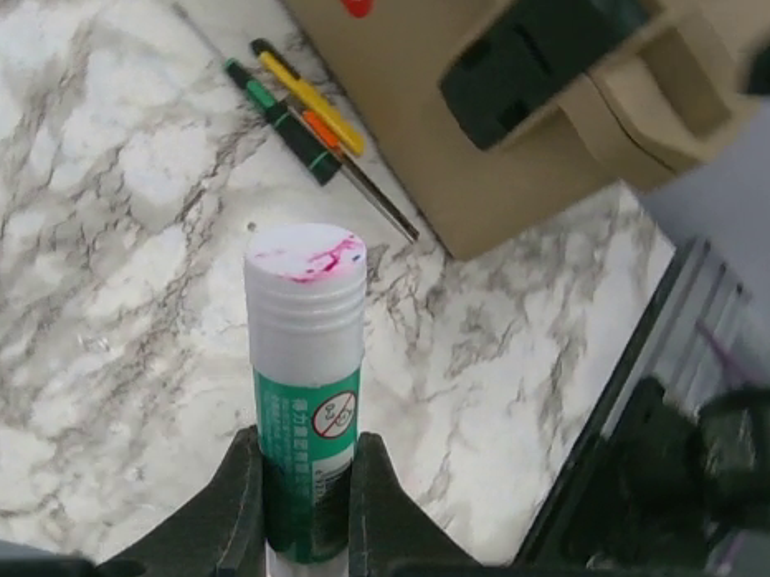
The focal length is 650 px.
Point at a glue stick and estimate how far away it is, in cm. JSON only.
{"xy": [304, 270], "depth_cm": 10.0}
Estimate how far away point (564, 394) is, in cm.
50.3
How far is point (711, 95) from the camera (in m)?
0.304
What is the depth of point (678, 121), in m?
0.315
